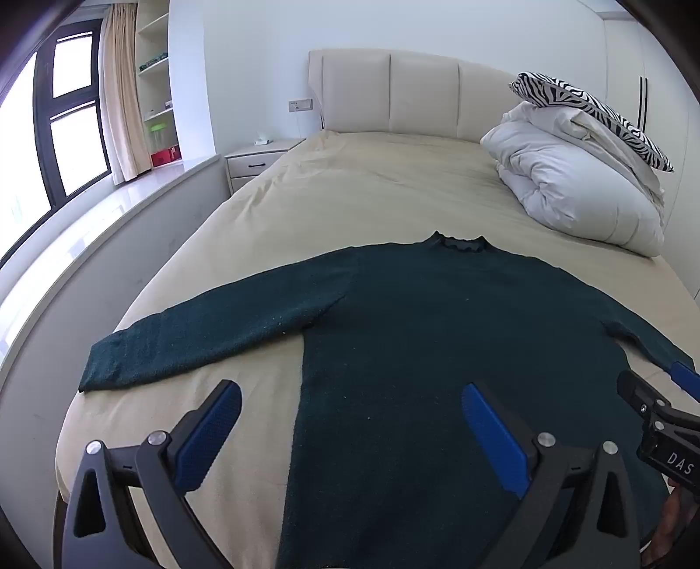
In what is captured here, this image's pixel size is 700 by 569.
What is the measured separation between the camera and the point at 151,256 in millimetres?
1042

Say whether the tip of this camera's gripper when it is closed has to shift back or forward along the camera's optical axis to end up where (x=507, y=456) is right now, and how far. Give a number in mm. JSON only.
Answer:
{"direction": "back", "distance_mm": 67}

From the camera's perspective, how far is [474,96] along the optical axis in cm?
119.9

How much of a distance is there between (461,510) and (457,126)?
6.165ft

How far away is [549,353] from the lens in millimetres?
266

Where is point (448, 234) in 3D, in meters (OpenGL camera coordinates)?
(0.187, 0.129, -0.475)

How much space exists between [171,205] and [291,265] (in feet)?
4.061

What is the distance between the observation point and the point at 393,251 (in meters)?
0.419

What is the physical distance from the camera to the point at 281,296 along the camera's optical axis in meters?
0.338

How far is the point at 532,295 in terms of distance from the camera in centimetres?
34.5

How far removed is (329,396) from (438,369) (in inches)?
4.53

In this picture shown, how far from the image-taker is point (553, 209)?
0.505m

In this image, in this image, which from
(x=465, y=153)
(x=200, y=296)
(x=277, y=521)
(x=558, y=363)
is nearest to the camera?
(x=277, y=521)

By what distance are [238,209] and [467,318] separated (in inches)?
21.17

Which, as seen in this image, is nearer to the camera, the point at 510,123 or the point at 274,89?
the point at 510,123

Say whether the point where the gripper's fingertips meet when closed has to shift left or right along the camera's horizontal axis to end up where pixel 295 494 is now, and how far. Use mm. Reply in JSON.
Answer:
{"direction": "left", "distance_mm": 45}

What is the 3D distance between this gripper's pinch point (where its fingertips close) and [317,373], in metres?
0.135

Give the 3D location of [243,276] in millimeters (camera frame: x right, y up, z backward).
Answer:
(-161, 38, -377)

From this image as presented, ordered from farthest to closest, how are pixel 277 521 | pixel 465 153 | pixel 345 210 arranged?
pixel 465 153 → pixel 345 210 → pixel 277 521

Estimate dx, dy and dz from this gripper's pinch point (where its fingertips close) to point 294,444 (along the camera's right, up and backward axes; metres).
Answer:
(-0.049, -0.088, -0.074)

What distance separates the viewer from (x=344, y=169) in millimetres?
784

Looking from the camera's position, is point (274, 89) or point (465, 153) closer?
point (465, 153)

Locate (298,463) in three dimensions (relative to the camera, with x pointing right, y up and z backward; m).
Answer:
(-0.044, -0.135, -0.191)

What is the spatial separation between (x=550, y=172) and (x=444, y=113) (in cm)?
122.5

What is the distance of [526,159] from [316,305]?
716 millimetres

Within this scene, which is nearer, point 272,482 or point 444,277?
point 272,482

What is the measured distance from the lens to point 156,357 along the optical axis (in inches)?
10.17
